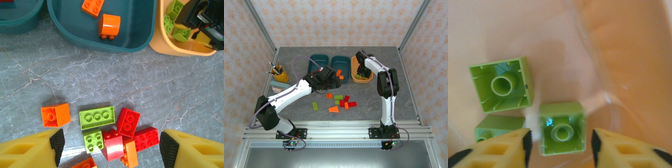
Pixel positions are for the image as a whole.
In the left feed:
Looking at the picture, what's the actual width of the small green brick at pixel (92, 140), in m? About 0.031m.
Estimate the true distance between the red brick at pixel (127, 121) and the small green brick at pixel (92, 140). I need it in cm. About 7.3cm.
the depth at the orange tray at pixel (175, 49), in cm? About 24.6cm.
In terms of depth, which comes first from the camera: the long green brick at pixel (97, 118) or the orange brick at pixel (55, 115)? The orange brick.
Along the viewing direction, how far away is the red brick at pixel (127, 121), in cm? About 26.2cm.
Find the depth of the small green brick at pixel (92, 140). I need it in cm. About 23.6cm.
